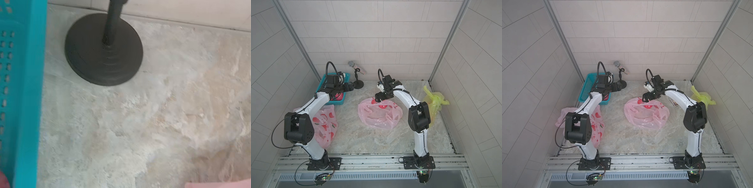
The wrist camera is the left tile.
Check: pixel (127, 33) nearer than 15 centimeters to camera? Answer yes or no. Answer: No
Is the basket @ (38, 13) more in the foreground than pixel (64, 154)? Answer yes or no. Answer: Yes
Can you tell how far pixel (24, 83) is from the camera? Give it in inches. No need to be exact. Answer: About 8 inches.
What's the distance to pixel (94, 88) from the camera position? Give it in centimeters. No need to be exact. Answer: Somewhere near 32 centimeters.
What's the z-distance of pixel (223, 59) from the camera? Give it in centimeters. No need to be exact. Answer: Depth: 38 centimeters.
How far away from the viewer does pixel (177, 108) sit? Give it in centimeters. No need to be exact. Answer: I'd estimate 33 centimeters.
